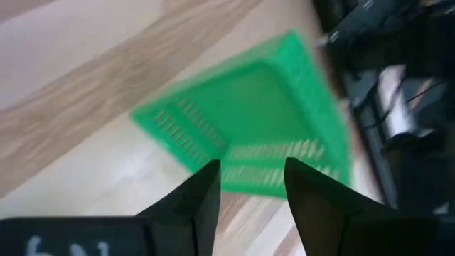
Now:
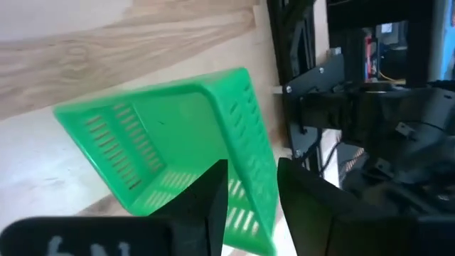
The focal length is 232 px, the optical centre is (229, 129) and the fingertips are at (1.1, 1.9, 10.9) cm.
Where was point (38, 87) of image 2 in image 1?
[113, 97]
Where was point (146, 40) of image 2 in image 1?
[185, 28]
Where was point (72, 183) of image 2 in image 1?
[157, 173]
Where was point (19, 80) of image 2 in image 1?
[99, 96]
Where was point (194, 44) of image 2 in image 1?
[229, 18]
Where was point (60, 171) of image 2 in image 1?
[146, 165]
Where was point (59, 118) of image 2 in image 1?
[135, 120]
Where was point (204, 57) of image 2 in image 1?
[241, 29]
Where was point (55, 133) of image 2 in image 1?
[133, 134]
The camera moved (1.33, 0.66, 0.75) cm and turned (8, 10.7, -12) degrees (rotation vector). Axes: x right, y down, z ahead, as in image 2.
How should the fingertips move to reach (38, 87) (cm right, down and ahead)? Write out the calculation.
Same point in image 1: (113, 97)
Lens distortion: small
Corrected for the turn = (113, 97) rotated by (-8, -10.7, 12) degrees = (63, 97)
Parallax in x = 63 - 38 = 25 px
Pixels from centre = 63 - 229 = -166 px
Depth = (focal length * move right - pixels from centre * move ahead) / parallax = (232 * 1.33 - (-166) * 0.75) / 25 = (308.56 - (-124.5)) / 25 = 433.06 / 25 = 17.3 cm
Right of the camera ≈ -14.5 cm
Down from the camera ≈ -3.2 cm
Offset = (right, down, depth) - fingertips = (-14.5, -3.2, 17.3) - (1.1, 1.9, 10.9) = (-15.6, -5.1, 6.4) cm
Between the fingers? no
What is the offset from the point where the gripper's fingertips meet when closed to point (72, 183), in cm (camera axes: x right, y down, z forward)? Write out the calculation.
Same point in image 1: (157, 173)
Lens distortion: small, but the shift is too small to rely on once the turn is undone
Depth by eye ≈ 19.0 cm
Right of the camera ≈ -13.1 cm
Down from the camera ≈ 4.5 cm
Offset = (right, down, depth) - fingertips = (-13.1, 4.5, 19.0) - (1.1, 1.9, 10.9) = (-14.2, 2.6, 8.1) cm
Between the fingers? no
